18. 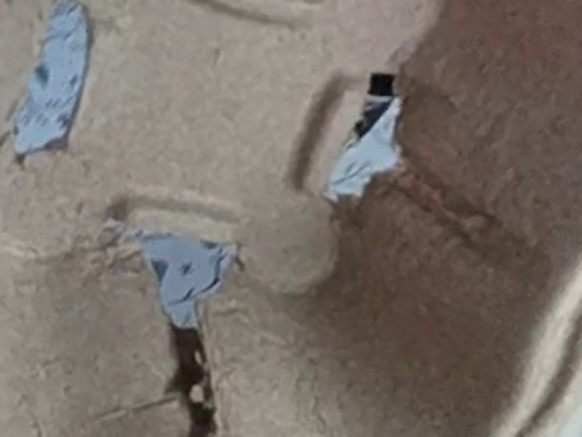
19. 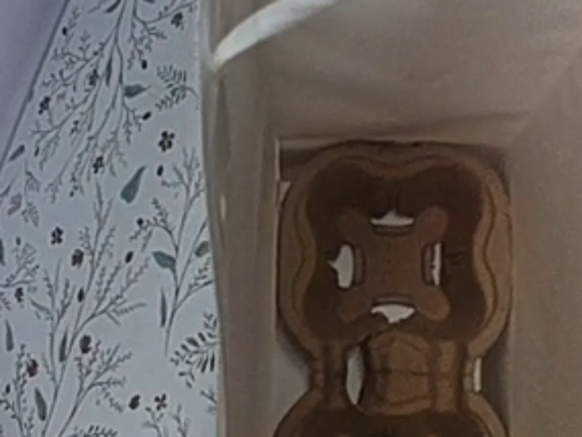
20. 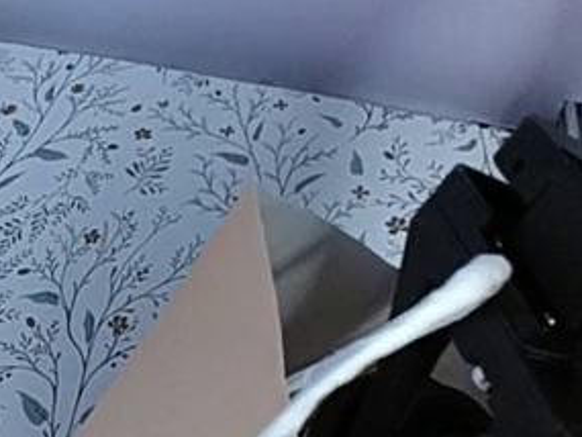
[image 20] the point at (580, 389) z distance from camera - 12.4 centimetres.
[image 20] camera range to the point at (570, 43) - 62.4 centimetres.
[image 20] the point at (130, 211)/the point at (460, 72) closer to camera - The point at (130, 211).
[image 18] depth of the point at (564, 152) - 8.4 centimetres.
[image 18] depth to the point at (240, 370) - 10.0 centimetres.
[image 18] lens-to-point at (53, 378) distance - 8.8 centimetres.
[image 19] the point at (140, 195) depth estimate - 52.6 centimetres.
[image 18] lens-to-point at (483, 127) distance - 9.4 centimetres.
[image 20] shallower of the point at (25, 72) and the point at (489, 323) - The point at (489, 323).
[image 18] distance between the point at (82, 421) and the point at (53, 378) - 0.7 centimetres.
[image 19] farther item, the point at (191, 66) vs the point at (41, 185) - The point at (41, 185).
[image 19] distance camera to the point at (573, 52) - 19.9 centimetres.
